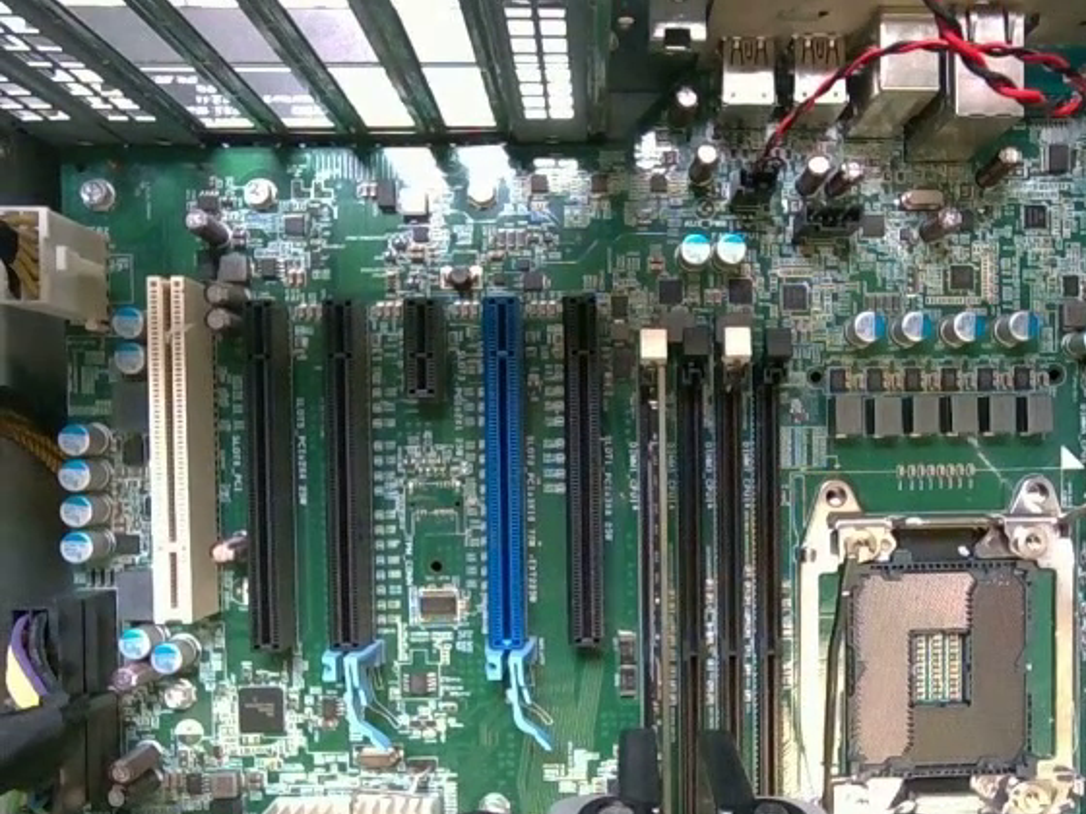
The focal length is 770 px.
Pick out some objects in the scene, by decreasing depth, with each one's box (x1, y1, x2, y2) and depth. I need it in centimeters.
1. black memory slot: [636, 370, 671, 727]; 20.4 cm
2. black expansion slot: [322, 300, 374, 649]; 19.7 cm
3. black expansion slot: [562, 295, 603, 649]; 19.6 cm
4. black memory slot: [716, 362, 749, 754]; 19.6 cm
5. blue expansion slot: [483, 295, 527, 680]; 19.5 cm
6. black expansion slot: [242, 300, 297, 651]; 19.5 cm
7. black expansion slot: [403, 298, 448, 403]; 19.4 cm
8. black expansion slot: [754, 329, 791, 793]; 19.2 cm
9. white expansion slot: [147, 277, 219, 622]; 18.7 cm
10. white plastic connector: [721, 326, 752, 366]; 18.7 cm
11. white plastic connector: [638, 328, 669, 364]; 18.6 cm
12. white plastic connector: [0, 207, 109, 324]; 17.8 cm

